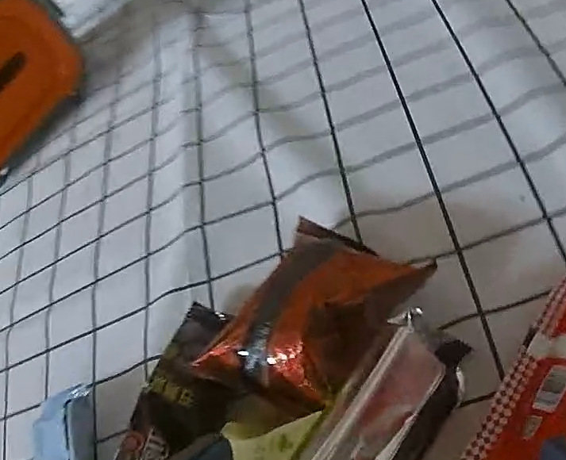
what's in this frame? Several snack-type packets, including a shiny orange one, are piled on a white cloth with a dark grid pattern, with an orange object in the top left corner and a red package at the right edge.
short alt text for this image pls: Assorted packets on a grid-patterned white cloth
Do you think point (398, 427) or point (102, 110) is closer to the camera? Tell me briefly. Point (398, 427), it seems.
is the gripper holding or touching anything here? Can't tell for sure; no clear grasp visible
